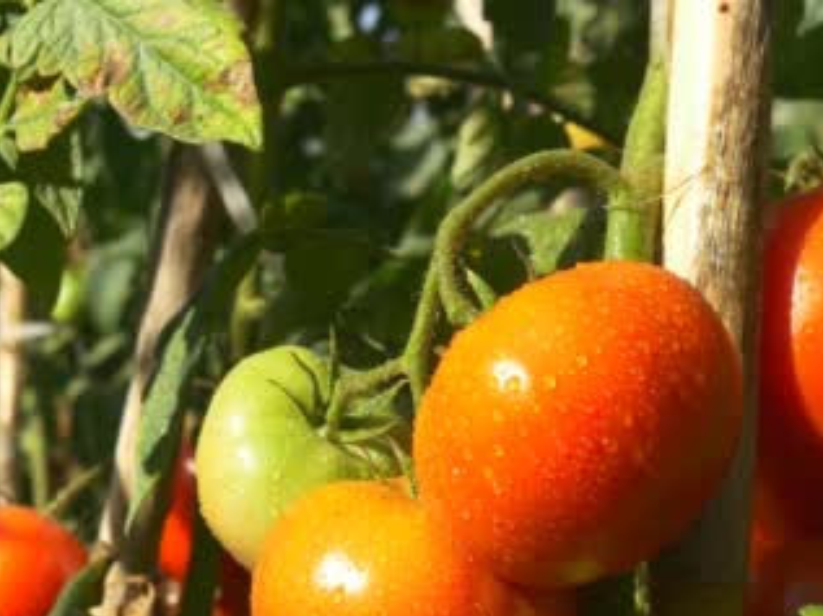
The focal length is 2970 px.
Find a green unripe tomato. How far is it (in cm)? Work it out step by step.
Position in the image: (271, 448)
Endpoints: (227, 549), (310, 352)
Apparent span = √((310 - 227)² + (549 - 352)²) = 214 px
Physical span ≈ 4.9 cm
Distance = focal length × physical span / apparent span = 2970 × 4.9 / 214 = 68.0 cm
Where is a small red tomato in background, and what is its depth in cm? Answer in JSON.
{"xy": [183, 547], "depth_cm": 86.7}
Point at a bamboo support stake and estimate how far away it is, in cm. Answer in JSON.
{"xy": [157, 318], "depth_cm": 84.7}
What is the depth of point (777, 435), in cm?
63.3
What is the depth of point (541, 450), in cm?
58.4
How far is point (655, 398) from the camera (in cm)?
57.9
